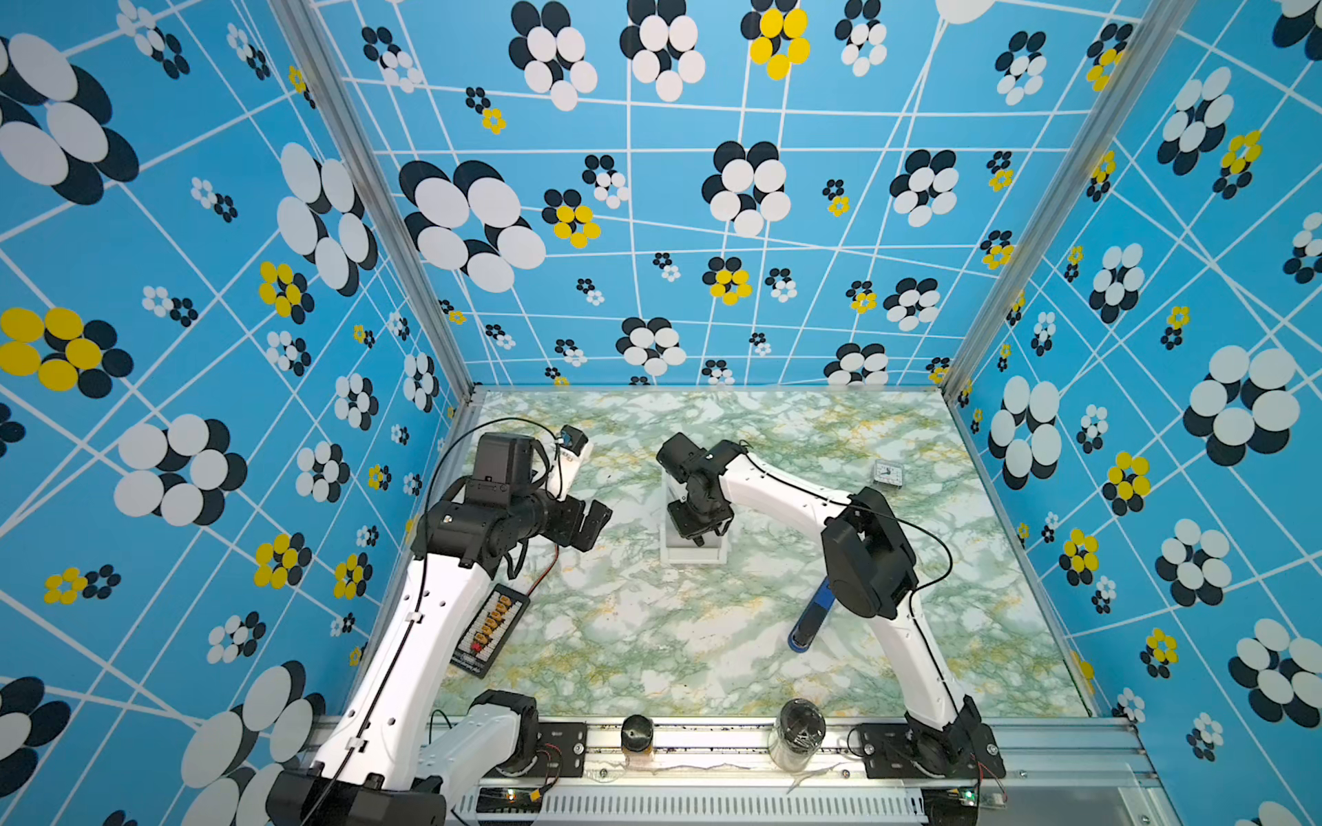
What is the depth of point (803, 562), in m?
0.95
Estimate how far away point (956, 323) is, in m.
1.12
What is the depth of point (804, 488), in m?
0.63
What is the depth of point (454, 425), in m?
1.22
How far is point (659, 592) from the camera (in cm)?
90.6
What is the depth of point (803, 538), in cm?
97.4
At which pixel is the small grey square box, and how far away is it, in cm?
(889, 472), 104.1 cm
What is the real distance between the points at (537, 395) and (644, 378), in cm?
26.2
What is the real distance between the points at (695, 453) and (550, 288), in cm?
52.2
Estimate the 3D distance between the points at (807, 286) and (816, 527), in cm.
63.8
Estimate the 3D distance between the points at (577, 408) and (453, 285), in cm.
36.6
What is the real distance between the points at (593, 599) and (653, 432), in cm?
39.6
